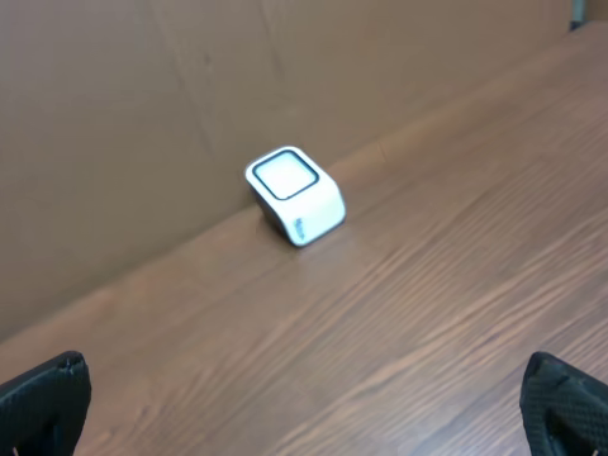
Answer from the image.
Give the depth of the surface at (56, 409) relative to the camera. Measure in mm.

Roughly 81 millimetres.

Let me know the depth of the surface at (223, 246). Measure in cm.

Roughly 60.9 centimetres.

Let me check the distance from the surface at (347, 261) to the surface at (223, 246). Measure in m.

Roughly 0.199 metres.

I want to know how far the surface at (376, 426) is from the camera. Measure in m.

Roughly 0.343 metres.

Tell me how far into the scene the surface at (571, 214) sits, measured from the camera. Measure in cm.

Roughly 47.2 centimetres.

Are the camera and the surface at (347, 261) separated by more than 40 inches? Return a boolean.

False

